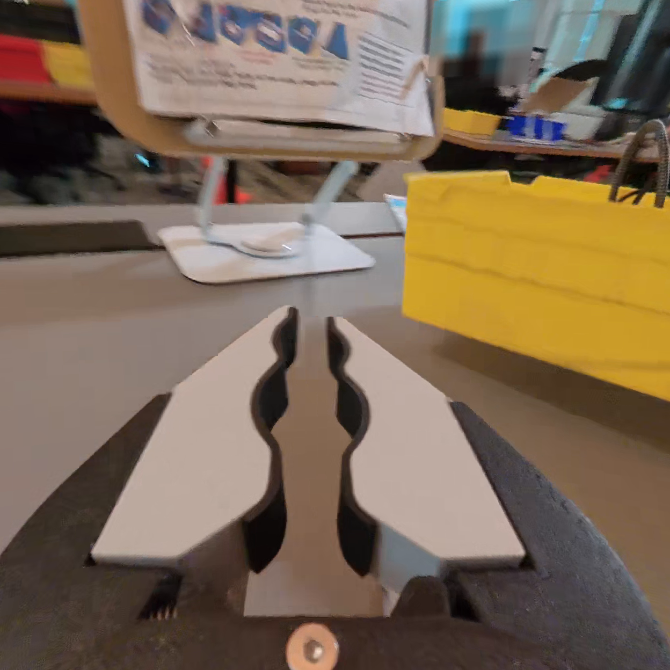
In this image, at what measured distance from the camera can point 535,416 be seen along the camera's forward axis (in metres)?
0.312

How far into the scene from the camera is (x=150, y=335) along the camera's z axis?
0.336 metres

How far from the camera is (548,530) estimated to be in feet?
0.222

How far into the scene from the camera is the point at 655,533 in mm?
234

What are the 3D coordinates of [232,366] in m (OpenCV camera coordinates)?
(-0.025, 0.008, 0.104)

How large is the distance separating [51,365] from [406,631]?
0.314m

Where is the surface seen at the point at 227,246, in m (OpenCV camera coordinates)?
(-0.129, -0.103, 0.513)

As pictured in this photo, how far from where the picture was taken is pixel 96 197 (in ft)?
9.988

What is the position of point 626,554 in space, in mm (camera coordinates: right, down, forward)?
(147, 112, 219)

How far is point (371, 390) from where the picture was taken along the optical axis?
0.099 m

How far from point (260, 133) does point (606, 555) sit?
370 mm

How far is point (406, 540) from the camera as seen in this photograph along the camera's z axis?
0.214 ft

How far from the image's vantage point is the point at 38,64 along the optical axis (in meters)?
1.360

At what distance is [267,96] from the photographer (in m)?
0.364
